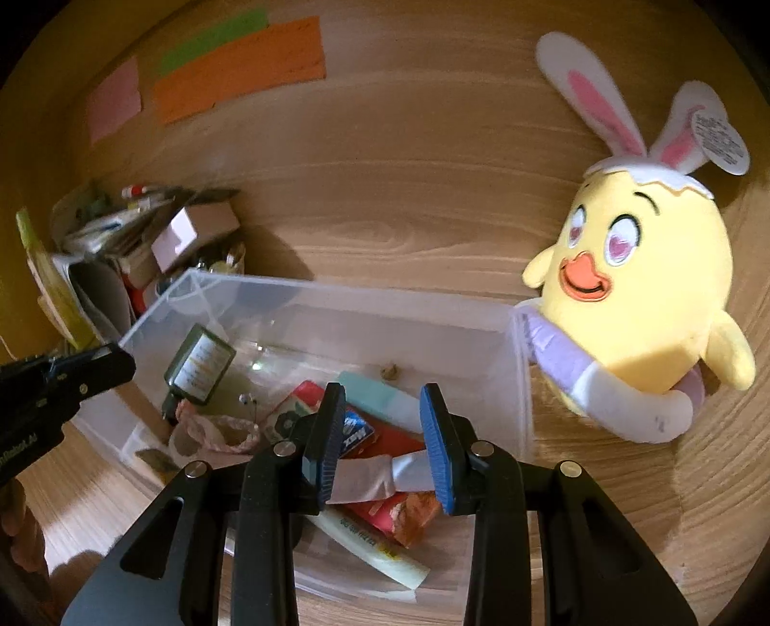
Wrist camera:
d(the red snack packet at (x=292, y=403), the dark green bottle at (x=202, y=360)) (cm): 7
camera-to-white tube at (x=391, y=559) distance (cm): 11
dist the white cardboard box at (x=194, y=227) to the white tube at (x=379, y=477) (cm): 25
